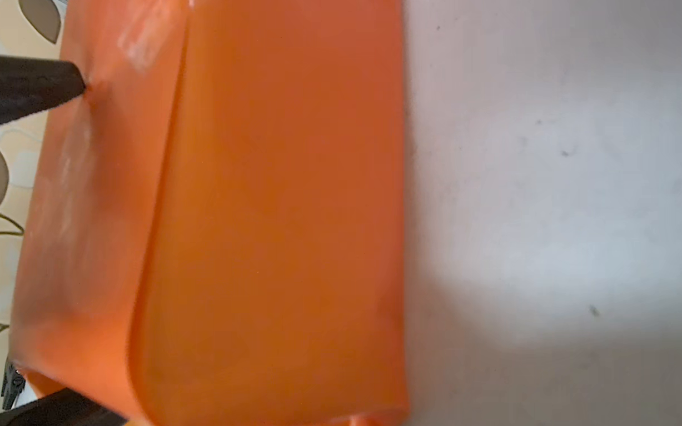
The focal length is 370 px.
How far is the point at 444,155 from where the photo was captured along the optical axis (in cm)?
10.7

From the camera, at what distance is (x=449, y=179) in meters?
0.105

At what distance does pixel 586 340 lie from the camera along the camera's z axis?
8.2 cm

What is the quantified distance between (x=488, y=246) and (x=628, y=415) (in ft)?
0.128

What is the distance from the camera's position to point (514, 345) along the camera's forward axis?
9.0 cm

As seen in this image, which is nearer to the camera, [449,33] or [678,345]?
[678,345]

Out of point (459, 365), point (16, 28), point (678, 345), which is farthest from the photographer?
point (16, 28)

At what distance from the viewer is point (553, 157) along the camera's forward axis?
92 mm

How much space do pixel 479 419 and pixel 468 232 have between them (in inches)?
1.65

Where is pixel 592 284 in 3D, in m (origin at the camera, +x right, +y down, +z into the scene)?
(0.049, 0.014, 0.083)

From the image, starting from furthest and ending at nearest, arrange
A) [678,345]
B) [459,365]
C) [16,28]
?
[16,28] → [459,365] → [678,345]

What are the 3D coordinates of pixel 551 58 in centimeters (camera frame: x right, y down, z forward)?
(4.7, -3.3, 9.8)

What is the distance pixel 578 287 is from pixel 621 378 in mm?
17

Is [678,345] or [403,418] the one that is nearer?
[678,345]

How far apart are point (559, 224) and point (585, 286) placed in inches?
0.51

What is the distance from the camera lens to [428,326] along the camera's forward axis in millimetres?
103

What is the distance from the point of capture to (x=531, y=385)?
8.6 centimetres

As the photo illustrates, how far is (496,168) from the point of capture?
99 mm

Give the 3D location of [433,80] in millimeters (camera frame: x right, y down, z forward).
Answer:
(24, -34, 113)

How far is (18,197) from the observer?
0.544 metres

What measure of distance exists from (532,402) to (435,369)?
0.071 ft

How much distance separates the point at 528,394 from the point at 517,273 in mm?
25

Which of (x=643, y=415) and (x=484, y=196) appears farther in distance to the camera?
(x=484, y=196)
